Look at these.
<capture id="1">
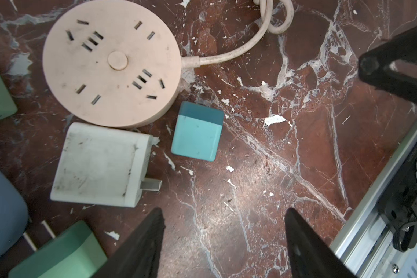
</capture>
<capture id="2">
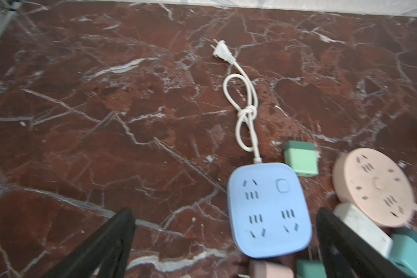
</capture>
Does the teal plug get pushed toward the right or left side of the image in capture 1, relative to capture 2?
left
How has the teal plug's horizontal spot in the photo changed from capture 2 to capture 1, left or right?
left
